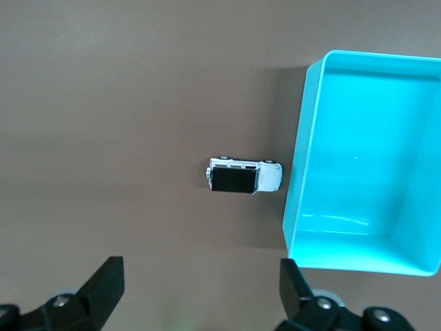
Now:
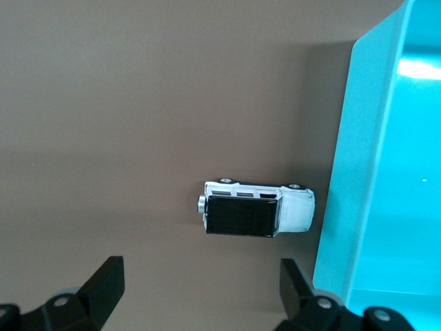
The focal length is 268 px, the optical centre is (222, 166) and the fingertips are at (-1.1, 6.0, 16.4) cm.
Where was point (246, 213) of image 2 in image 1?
[236, 178]
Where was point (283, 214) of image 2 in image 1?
[260, 179]
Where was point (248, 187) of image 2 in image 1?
[238, 162]
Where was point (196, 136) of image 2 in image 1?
[204, 128]
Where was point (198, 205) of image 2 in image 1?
[206, 173]
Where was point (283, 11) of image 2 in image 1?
[261, 46]
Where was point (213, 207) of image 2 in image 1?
[216, 174]
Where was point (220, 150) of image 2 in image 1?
[220, 137]
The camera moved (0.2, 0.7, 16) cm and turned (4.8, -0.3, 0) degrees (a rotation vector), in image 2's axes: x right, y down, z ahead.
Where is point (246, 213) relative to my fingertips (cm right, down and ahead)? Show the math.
Same point in image 1: (236, 178)
Lens distortion: small, but there's too little parallax to triangulate reliably
Estimated depth ≈ 27.2 cm
Right of the camera = (x − centre x) × depth ÷ focal length = (246 − 222) × 27.2 ÷ 268 = 2.4 cm
Down from the camera = (y − centre y) × depth ÷ focal length = (213 − 166) × 27.2 ÷ 268 = 4.8 cm
Offset = (right, down, depth) − fingertips = (2.4, 4.8, 27.2) − (-1.1, 6.0, 16.4) = (3.5, -1.2, 10.8) cm
Between the fingers? no
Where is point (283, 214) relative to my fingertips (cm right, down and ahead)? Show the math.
Same point in image 1: (260, 179)
Lens distortion: small
With the camera's turn undone = (260, 179) rotated by (-4.8, 0.3, 0) degrees = (262, 202)
Shift in x = 262 − 283 = -21 px
Pixels from centre = 262 − 222 = 40 px
Depth = (focal length × move right − pixels from centre × move ahead) ÷ shift = (268 × 0.2 − 40 × 16) ÷ (-21) = (53.6 − 640) ÷ (-21) = -586.4 ÷ (-21) = 27.9 cm
Right of the camera = (x − centre x) × depth ÷ focal length = (283 − 222) × 27.9 ÷ 268 = 6.4 cm
Down from the camera = (y − centre y) × depth ÷ focal length = (214 − 166) × 27.9 ÷ 268 = 5.0 cm
Offset = (right, down, depth) − fingertips = (6.4, 5.0, 27.9) − (-1.1, 6.0, 16.4) = (7.5, -1.0, 11.5) cm
Between the fingers? no
